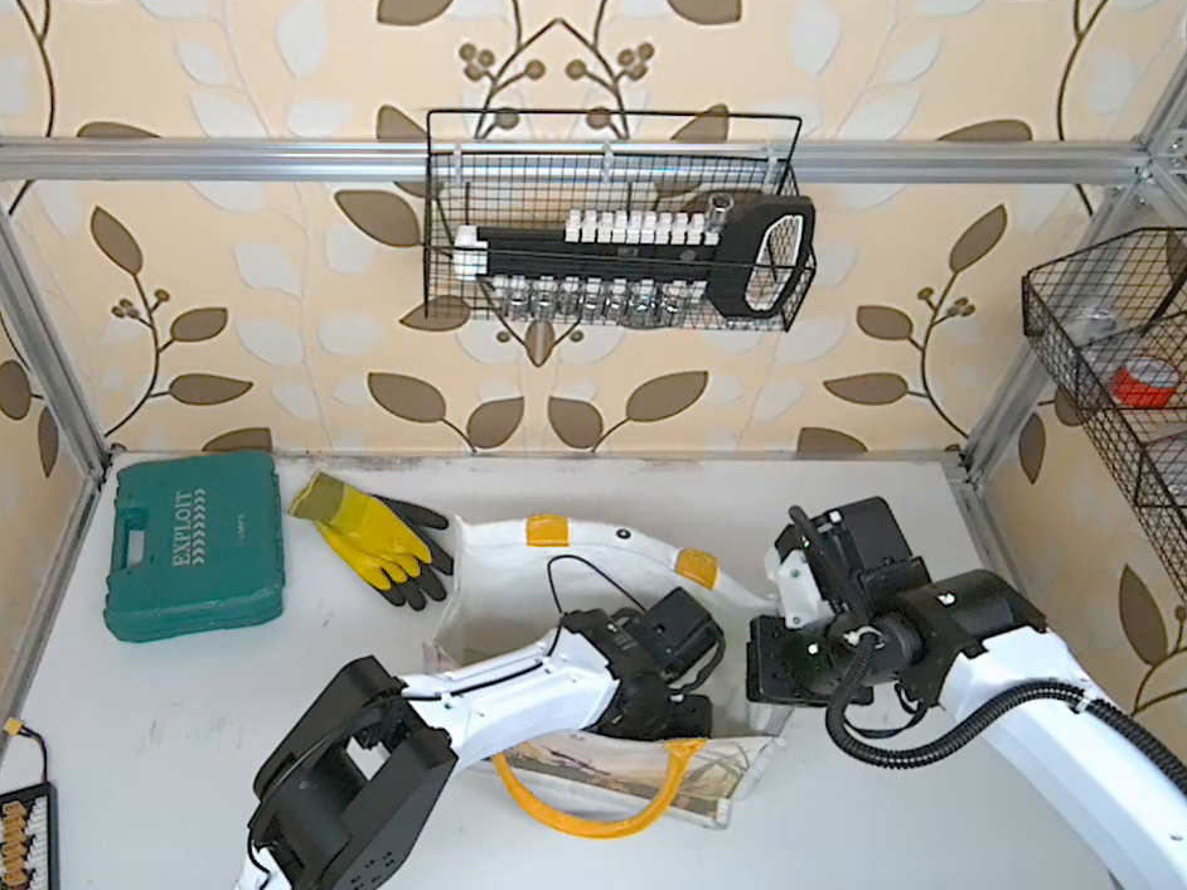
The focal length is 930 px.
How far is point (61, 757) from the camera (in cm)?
96.7
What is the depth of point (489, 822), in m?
0.90
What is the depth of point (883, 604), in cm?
58.8
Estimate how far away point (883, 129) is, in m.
0.92
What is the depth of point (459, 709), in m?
0.58
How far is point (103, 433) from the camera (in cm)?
124.7
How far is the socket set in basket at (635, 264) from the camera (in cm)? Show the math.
True span: about 10.4 cm
Opposite edges: (635, 209), (635, 319)
Span in pixels = 319 - 209 = 110 px
Distance from the camera = focal length * true span / span in pixels = 930 * 10.4 / 110 = 87.9 cm
